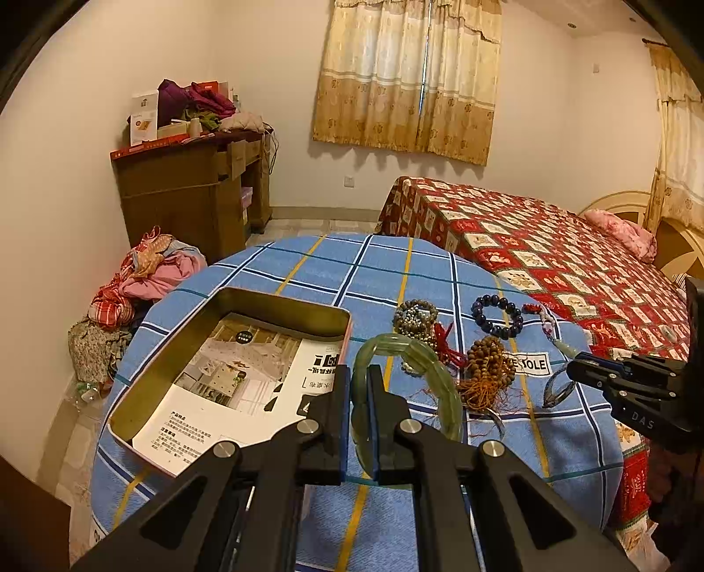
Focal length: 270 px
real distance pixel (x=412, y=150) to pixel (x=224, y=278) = 81.0 inches.
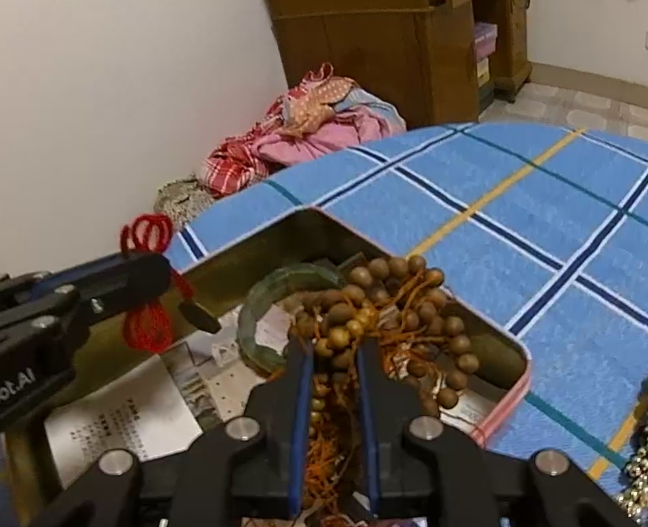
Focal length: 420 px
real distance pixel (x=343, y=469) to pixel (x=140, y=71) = 44.9 inches.
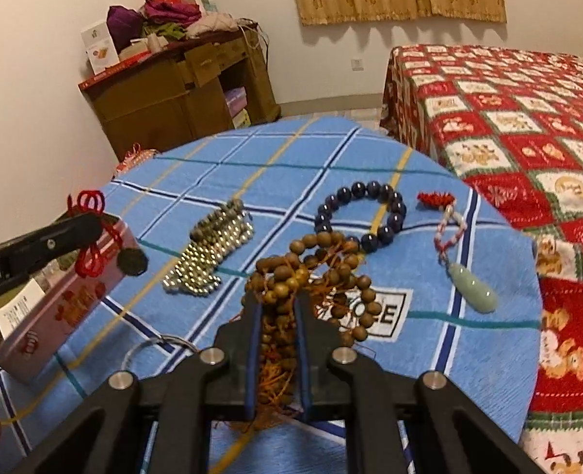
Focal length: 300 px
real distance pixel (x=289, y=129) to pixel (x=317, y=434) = 15.3 inches.
